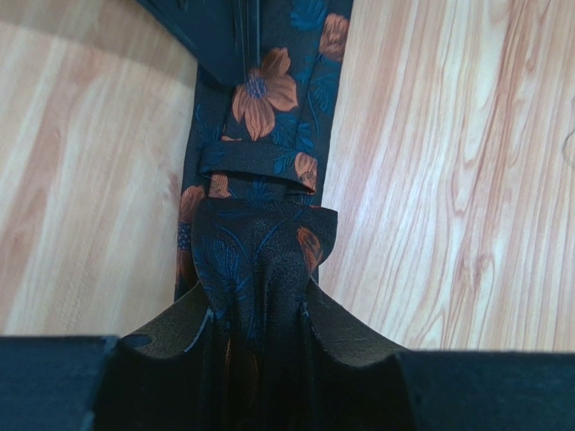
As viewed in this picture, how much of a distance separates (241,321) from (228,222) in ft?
0.107

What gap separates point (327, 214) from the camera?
0.166 m

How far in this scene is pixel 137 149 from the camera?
0.174 meters

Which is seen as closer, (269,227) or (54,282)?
(269,227)

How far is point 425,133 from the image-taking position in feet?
0.633

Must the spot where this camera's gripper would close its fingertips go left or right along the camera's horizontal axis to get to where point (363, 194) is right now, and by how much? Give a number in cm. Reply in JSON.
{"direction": "right", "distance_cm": 4.6}

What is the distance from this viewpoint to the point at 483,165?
0.195 m

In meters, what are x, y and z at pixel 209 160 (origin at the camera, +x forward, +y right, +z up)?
(0.161, -0.033, 0.023)

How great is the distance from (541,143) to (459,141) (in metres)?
0.043

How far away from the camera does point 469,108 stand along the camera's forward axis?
197 millimetres

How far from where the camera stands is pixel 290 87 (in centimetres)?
17.3

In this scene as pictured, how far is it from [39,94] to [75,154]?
0.033m

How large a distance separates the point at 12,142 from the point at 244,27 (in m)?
0.116

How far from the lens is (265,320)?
11.6 cm

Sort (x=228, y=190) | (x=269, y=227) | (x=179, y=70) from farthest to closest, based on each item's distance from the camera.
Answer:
(x=179, y=70) > (x=228, y=190) > (x=269, y=227)

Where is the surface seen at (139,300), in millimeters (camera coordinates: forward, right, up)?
(167, -65, -38)

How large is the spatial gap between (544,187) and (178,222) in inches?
6.95

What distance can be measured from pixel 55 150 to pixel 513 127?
0.219 meters

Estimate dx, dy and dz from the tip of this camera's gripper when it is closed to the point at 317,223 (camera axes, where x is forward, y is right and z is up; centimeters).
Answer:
(0.5, 2.2, 1.7)

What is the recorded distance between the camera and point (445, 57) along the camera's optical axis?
0.651 ft

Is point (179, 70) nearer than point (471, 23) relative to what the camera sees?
Yes

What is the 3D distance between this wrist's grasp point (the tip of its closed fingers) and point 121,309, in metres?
0.068

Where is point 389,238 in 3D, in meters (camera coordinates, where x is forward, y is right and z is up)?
(0.185, 0.047, -0.011)

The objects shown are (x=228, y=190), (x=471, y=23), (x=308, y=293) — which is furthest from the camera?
(x=471, y=23)

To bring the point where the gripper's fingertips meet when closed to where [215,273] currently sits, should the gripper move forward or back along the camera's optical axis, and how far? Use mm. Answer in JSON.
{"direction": "back", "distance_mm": 30}

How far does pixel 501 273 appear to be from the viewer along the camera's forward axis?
190 mm

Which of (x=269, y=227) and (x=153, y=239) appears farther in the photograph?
(x=153, y=239)
